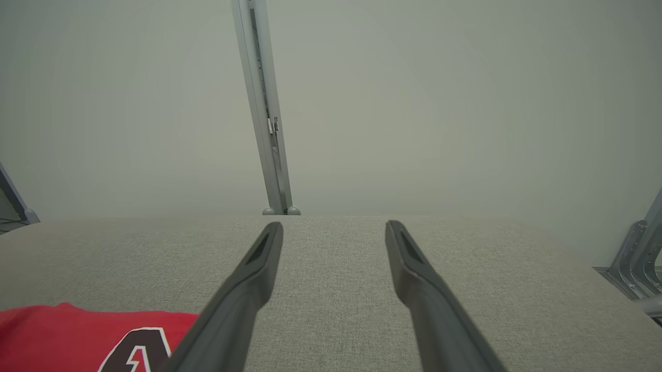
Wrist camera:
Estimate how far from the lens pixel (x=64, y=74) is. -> 65.7 cm
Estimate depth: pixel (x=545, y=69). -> 52.0 cm
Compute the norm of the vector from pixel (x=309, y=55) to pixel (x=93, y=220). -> 57.7 cm
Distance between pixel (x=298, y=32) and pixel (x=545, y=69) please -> 53.6 cm
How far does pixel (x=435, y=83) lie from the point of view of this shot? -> 56.7 cm
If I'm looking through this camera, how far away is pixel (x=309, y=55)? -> 57.9 cm
